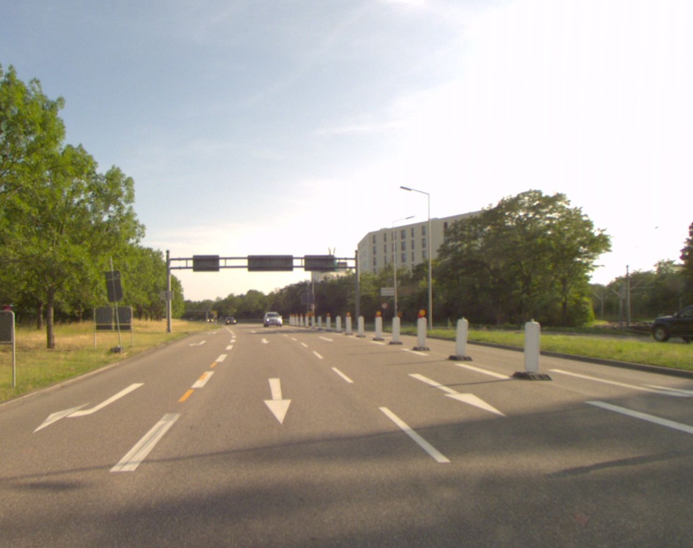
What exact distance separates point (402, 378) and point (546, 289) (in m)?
43.6

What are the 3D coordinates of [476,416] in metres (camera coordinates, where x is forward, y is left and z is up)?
(8.04, -1.90, -2.18)

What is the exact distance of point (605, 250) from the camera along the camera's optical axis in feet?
176

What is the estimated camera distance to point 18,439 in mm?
6565

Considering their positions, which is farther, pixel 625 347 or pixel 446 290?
pixel 446 290

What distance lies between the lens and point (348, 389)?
10.7 meters

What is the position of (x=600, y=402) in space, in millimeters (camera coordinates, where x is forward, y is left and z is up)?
(9204, -4167, -2194)

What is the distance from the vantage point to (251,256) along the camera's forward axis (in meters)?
46.9

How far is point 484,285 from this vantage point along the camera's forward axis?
50.6m

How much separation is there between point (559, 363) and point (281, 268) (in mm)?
34738

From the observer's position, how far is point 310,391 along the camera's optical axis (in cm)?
1061

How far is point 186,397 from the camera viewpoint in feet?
32.6

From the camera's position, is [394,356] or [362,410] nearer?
[362,410]

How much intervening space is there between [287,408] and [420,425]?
2.49 metres

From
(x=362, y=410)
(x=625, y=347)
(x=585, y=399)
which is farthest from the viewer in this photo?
(x=625, y=347)

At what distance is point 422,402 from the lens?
9.32m

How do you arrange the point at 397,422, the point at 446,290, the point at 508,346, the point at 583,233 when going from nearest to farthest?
the point at 397,422
the point at 508,346
the point at 583,233
the point at 446,290

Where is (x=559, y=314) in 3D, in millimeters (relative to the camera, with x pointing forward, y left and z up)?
(48121, -18102, -3707)

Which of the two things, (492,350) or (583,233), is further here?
(583,233)

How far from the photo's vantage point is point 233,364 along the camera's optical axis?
646 inches

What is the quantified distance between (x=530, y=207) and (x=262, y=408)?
153 ft

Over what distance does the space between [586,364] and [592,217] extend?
34.6m

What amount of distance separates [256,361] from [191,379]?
442cm
